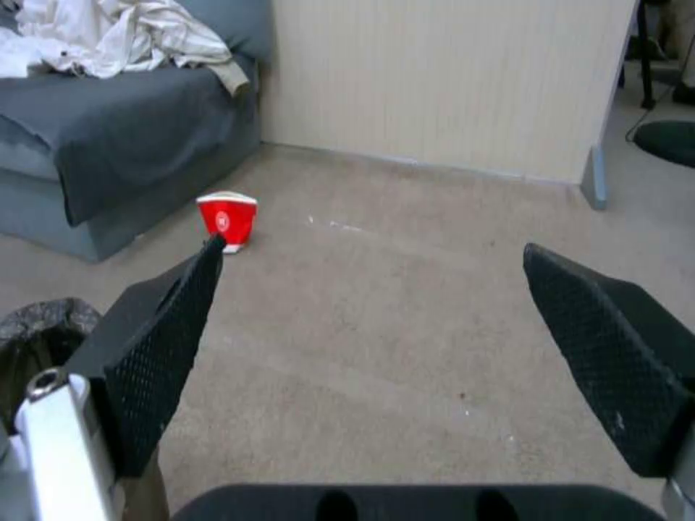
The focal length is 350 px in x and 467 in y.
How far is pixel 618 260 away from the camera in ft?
2.799

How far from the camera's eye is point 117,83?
0.913 m

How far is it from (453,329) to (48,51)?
116.5 cm

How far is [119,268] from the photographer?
85.4 centimetres

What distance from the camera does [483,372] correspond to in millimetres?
618

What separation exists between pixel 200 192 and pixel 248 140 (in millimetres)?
265

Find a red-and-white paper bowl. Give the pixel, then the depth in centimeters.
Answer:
[227, 219], 87.3 centimeters

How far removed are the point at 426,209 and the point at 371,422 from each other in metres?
0.607

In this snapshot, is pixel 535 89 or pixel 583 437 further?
pixel 535 89

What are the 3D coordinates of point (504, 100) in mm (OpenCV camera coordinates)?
(495, -382, 1122)

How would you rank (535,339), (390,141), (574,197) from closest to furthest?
(535,339), (574,197), (390,141)

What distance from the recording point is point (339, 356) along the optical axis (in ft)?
2.132

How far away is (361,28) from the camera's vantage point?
1.170m

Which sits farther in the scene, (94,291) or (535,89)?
(535,89)

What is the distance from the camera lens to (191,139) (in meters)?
1.006

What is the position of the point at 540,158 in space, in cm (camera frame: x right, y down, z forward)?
(62.4, -25.1, 115.3)

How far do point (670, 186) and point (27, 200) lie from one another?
6.060ft

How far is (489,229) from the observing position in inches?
37.80
